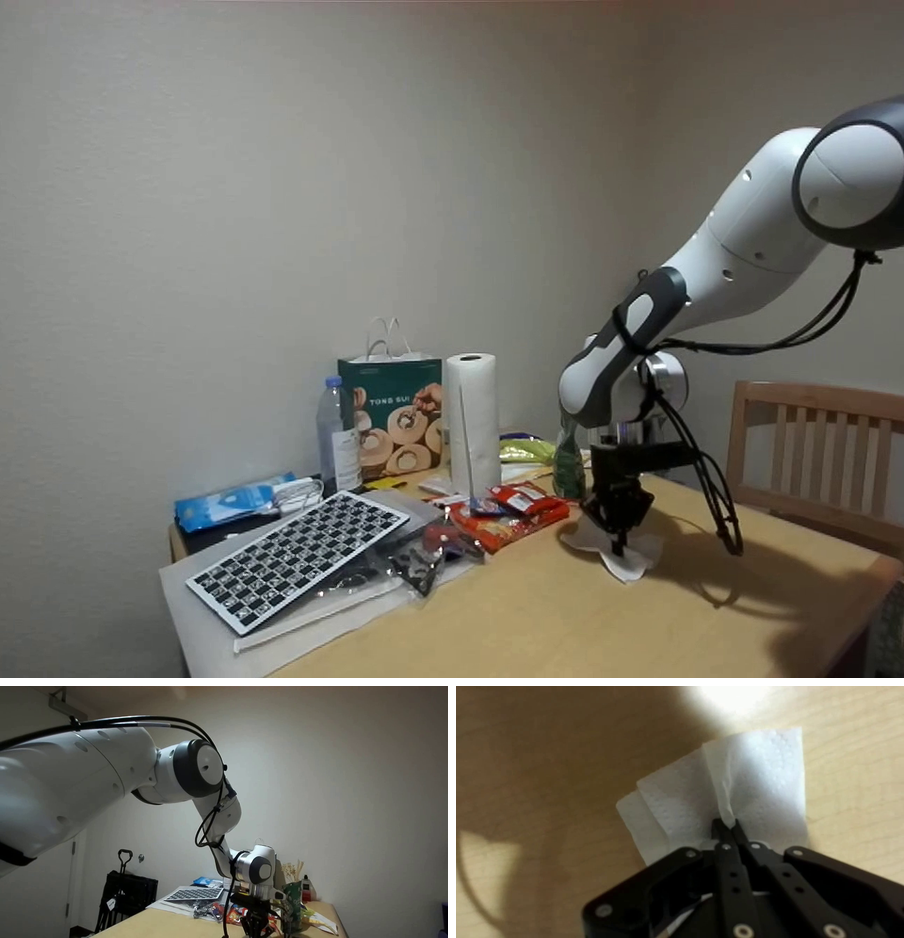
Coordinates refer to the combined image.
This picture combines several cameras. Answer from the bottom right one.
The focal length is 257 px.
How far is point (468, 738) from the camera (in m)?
0.155
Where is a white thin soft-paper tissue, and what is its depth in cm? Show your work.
Location: (767, 780)
Edge pixels: (616, 806), (805, 788)
Size in the image = √((805 - 616)² + (806 - 788)²) = 190 px
Actual size ≈ 12.4 cm
Depth = focal length · actual size / size in the image = 257 · 12.4 / 190 = 16.8 cm
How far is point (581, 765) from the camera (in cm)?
16.1
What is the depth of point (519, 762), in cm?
15.9
